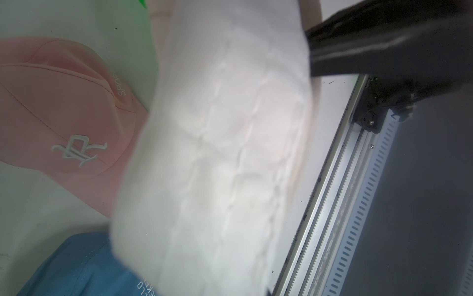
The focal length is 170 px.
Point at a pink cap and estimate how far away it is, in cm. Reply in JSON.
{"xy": [64, 115], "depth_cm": 18.8}
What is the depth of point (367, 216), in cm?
37.6
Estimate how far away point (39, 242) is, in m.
0.259
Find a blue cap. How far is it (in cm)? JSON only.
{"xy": [76, 269], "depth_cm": 19.7}
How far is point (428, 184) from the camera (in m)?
0.411
